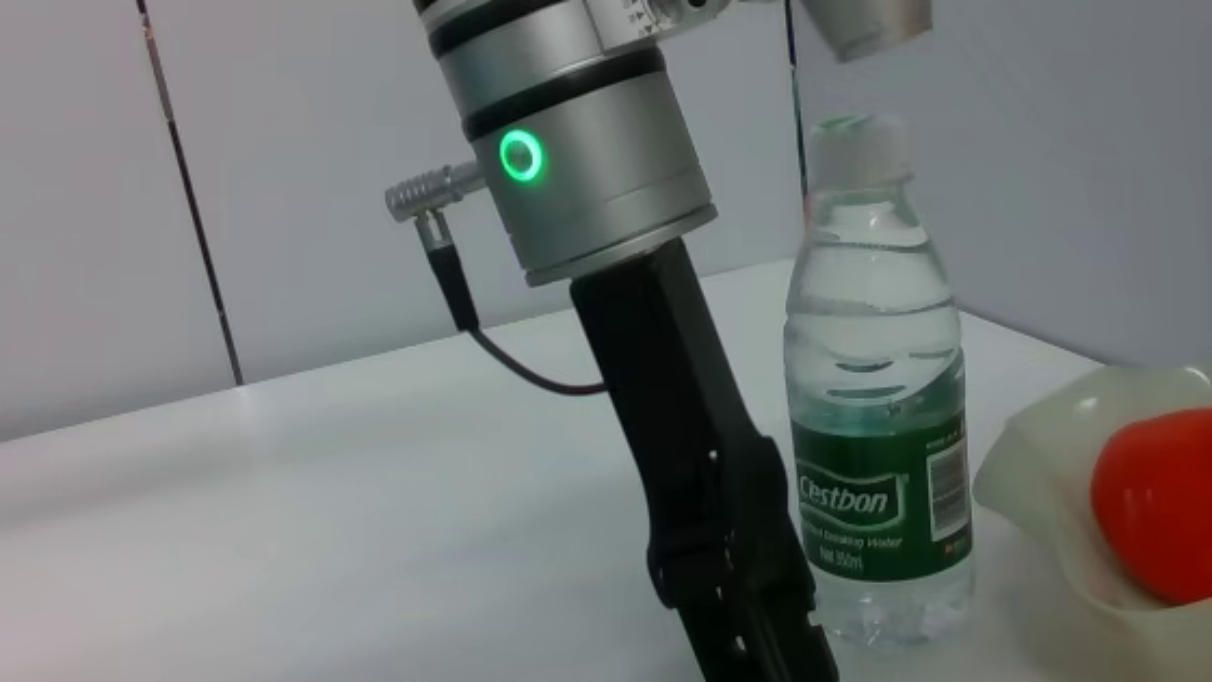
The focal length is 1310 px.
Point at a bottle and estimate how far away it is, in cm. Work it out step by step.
Location: (873, 334)
Opposite edges: (863, 117), (888, 647)
Size in the image = sqrt((888 - 863)^2 + (647 - 117)^2) = 531 px
Physical size: about 18.0 cm
Distance = focal length * physical size / size in the image = 1310 * 18.0 / 531 = 44.4 cm
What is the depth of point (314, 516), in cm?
62.4
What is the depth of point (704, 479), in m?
0.35
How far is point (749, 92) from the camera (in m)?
0.91
